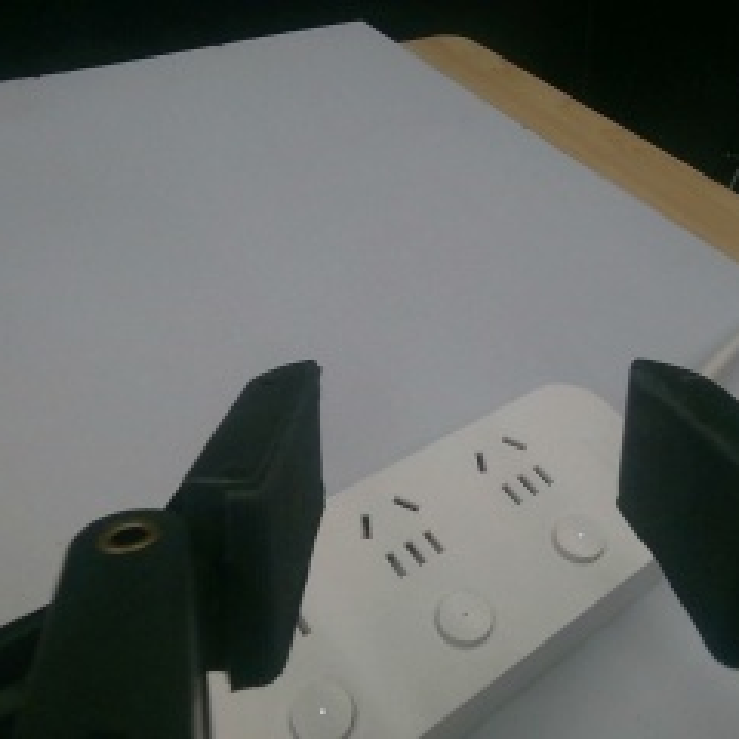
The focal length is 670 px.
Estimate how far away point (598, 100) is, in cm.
177.7
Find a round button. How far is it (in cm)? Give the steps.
Location: (324, 700)
Endpoints: (290, 709), (352, 709)
Apparent size = 352 − 290 = 62 px
Real size ≈ 1.4 cm
Depth = focal length × real size / apparent size = 670 × 1.4 / 62 = 15.1 cm
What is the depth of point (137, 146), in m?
0.387
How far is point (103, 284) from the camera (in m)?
0.300
